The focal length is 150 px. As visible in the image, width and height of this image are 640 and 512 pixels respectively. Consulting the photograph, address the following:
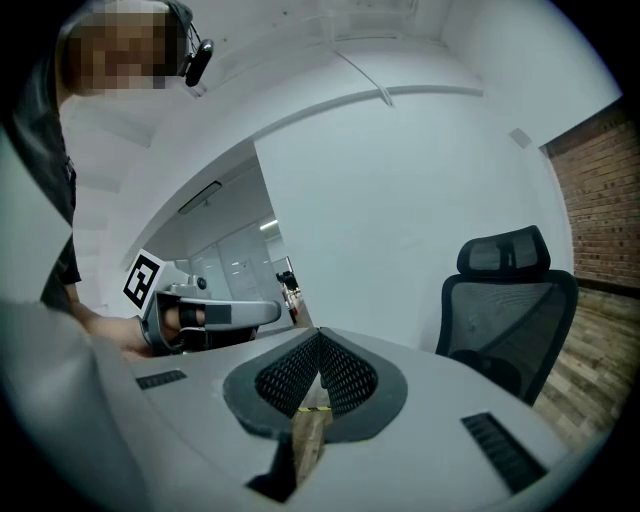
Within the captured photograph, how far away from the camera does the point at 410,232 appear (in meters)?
0.788

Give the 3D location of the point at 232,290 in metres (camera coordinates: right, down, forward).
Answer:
(-1.968, 0.849, 3.225)

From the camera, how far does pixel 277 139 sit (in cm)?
92.8

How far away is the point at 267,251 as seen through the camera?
10.046 ft

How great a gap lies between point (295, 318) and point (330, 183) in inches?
122.09

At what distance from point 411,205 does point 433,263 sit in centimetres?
36.6

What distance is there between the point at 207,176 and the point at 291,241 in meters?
1.035

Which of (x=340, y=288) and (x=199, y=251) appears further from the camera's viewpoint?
(x=199, y=251)

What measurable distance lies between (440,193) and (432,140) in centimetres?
39.0

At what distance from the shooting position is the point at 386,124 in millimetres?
777

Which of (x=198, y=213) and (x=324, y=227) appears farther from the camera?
(x=198, y=213)

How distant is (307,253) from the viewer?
90.2 cm

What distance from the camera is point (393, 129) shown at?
770 mm

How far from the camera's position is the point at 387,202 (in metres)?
0.809

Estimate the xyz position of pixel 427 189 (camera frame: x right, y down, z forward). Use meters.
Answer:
(0.670, -0.392, 0.752)

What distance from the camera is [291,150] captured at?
911 millimetres

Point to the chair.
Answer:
[511, 299]

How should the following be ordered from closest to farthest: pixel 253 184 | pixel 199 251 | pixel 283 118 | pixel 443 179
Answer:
1. pixel 443 179
2. pixel 283 118
3. pixel 253 184
4. pixel 199 251
